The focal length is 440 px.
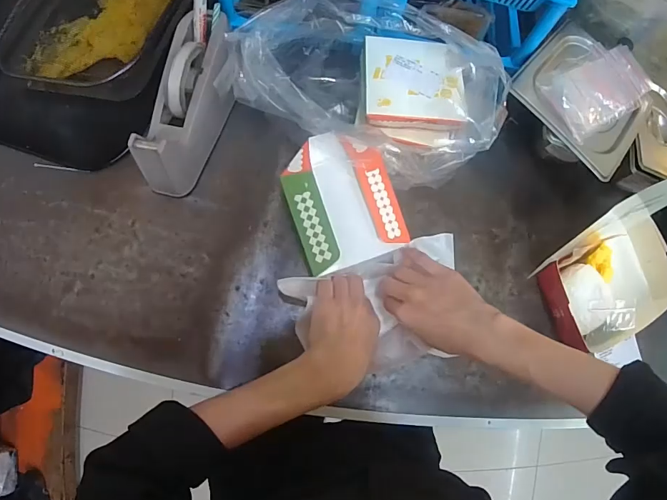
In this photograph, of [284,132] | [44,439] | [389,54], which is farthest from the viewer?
[44,439]

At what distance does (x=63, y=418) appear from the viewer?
3.501 ft

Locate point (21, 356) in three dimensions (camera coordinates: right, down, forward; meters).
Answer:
(-0.966, 0.334, 1.078)

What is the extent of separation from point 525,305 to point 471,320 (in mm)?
181

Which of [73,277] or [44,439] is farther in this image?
[44,439]

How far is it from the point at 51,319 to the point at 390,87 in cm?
48.3

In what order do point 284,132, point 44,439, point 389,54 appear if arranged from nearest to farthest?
1. point 389,54
2. point 284,132
3. point 44,439

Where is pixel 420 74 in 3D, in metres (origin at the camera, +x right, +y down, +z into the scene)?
(0.092, -0.189, 0.439)

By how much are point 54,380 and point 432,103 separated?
4.148 feet

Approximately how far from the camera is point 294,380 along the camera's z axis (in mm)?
344

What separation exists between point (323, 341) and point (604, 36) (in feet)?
1.81

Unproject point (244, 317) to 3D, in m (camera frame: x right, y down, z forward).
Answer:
(-0.097, 0.073, 0.469)

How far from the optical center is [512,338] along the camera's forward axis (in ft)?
1.13

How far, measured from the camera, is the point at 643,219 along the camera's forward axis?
1.577 feet

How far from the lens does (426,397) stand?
0.47 metres

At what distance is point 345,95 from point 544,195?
11.62 inches

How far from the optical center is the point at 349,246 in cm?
43.6

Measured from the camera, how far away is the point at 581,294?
446 millimetres

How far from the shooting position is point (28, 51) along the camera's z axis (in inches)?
20.55

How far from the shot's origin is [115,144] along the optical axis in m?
0.50

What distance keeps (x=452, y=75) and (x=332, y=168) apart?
6.73 inches

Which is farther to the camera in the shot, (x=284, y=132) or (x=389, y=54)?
(x=284, y=132)
